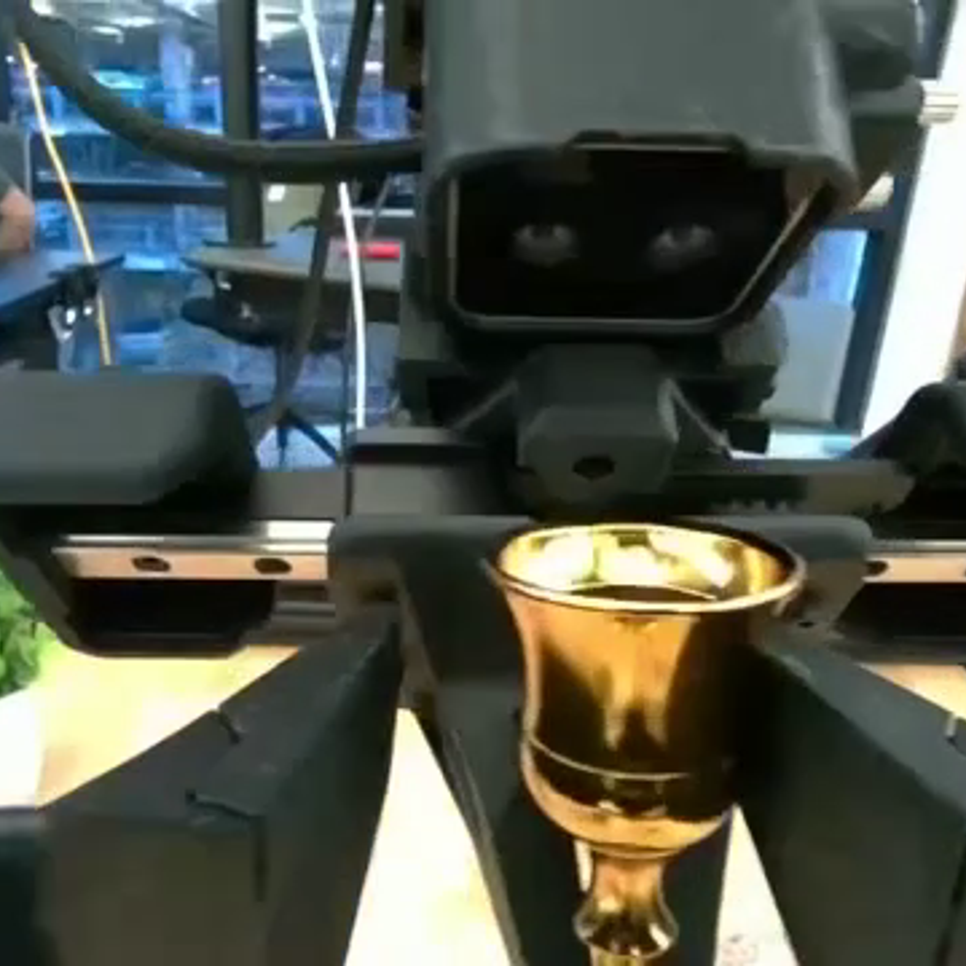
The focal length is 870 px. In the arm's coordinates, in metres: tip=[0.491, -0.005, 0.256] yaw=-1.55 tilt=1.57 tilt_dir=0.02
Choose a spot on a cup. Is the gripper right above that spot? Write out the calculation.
Cup: at (639, 669)
Where the gripper would land: (552, 643)
Gap right in the image ≈ 0.008 m
Gap up in the image ≈ -0.017 m
Image right, in the arm's axes = (cos(yaw), sin(yaw)) = (cos(-1.55), sin(-1.55)) = (0.021, -1.000)
Image up, in the arm's axes = (-sin(yaw), cos(yaw)) = (1.000, 0.021)
Move = gap right × image right + gap up × image up = 0.008 × (0.021, -1.000) + (-0.017) × (1.000, 0.021) = (-0.017, -0.008) m
Target = tip + move = (0.491, -0.005) + (-0.017, -0.008) = (0.474, -0.013) m
Distance to move = √((-0.017)² + (-0.008)²) = 0.019 m
Lined up (within 0.02 m)? 0.019 < 0.02, so yes
